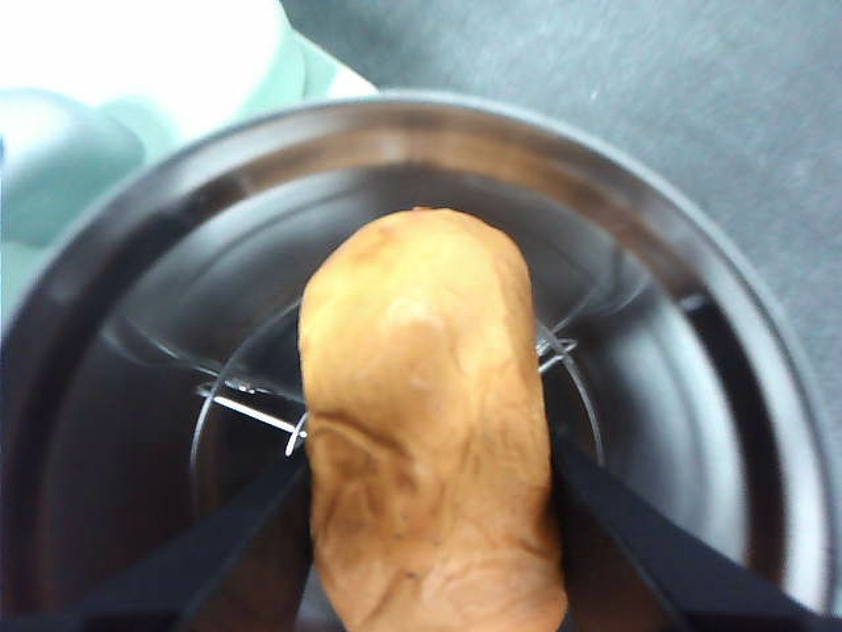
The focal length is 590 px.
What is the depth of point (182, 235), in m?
0.11
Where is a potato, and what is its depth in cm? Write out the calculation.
Location: (424, 420)
Endpoints: (307, 439), (545, 413)
Apparent span = sqrt((545 - 307)^2 + (439 - 413)^2) = 239 px
Physical span ≈ 4.4 cm
Depth = focal length * physical span / apparent span = 590 * 4.4 / 239 = 10.9 cm
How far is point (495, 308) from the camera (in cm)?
11.1
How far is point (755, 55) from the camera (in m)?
0.26
